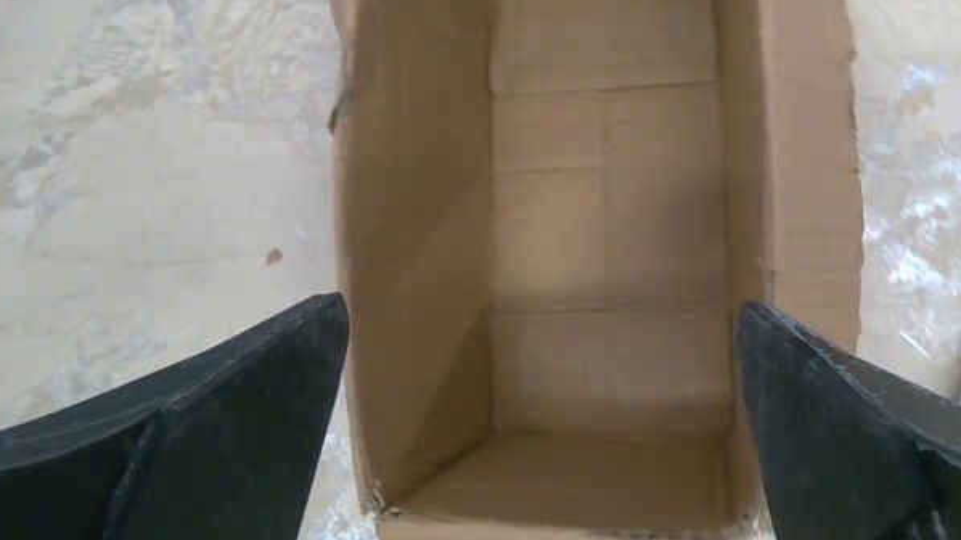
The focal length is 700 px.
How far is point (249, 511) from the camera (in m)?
0.10
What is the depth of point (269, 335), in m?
0.11
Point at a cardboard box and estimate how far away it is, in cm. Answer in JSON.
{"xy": [597, 159], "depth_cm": 37.3}
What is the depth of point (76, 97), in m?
0.41
